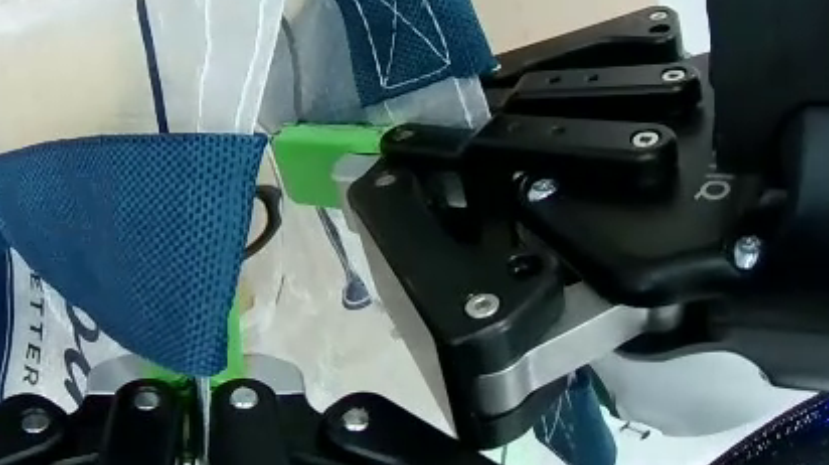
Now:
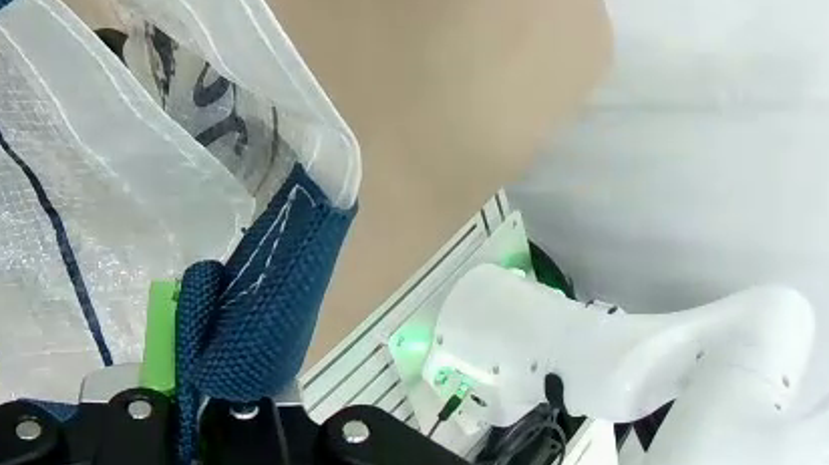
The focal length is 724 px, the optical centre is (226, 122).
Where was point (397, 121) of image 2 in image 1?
hidden
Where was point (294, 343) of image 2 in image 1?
on the gripper
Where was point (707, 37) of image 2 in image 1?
hidden
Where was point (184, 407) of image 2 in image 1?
on the gripper
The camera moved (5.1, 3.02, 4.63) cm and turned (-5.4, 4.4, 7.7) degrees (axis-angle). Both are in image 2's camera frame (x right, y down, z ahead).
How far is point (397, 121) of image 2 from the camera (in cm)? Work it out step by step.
Match in image 1: hidden, so can't triangulate
Depth by eye ≈ 49.6 cm
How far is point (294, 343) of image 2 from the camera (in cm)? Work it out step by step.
Match in image 1: it moves with the camera, so can't triangulate
Depth by eye ≈ 11.3 cm
